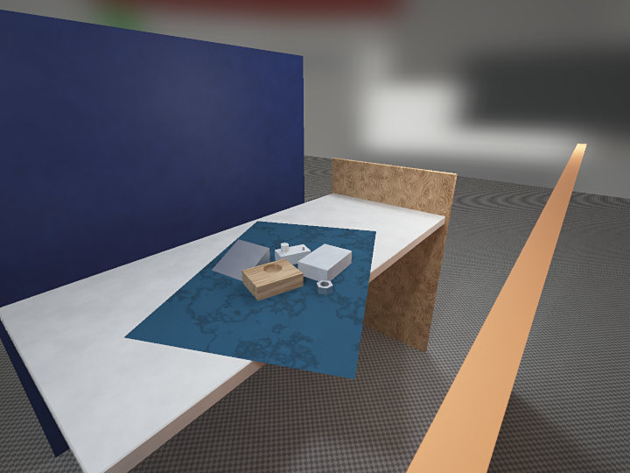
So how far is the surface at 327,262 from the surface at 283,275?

11.6 centimetres

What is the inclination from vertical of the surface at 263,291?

0 degrees

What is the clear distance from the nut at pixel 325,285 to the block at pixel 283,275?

3.4 centimetres

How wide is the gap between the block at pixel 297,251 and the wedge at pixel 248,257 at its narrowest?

2.0 centimetres

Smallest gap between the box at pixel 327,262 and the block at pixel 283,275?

1.6 centimetres

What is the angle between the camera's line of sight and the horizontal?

23 degrees

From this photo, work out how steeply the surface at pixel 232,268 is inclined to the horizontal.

25 degrees

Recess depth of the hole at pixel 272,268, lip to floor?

1.2 centimetres

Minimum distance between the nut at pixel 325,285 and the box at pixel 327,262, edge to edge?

1.2 centimetres

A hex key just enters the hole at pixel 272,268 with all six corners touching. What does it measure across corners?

4.3 centimetres

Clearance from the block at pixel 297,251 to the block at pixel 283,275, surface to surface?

2.1 centimetres

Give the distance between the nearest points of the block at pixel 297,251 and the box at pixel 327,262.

1.5 centimetres

